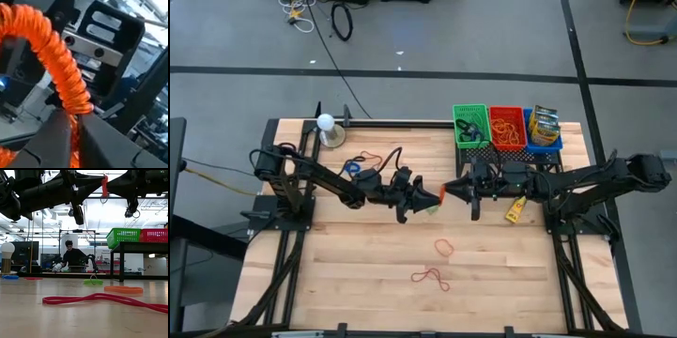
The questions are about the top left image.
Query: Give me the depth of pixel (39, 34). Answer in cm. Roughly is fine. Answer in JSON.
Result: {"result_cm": 10}
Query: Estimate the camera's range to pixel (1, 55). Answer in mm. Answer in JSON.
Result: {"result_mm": 100}
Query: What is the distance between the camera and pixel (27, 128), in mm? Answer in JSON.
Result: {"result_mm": 3942}
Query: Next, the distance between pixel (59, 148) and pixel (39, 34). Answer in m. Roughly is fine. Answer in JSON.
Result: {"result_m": 0.04}
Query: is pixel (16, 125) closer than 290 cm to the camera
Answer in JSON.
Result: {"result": false}
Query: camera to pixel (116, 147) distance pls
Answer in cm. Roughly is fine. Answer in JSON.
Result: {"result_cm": 8}
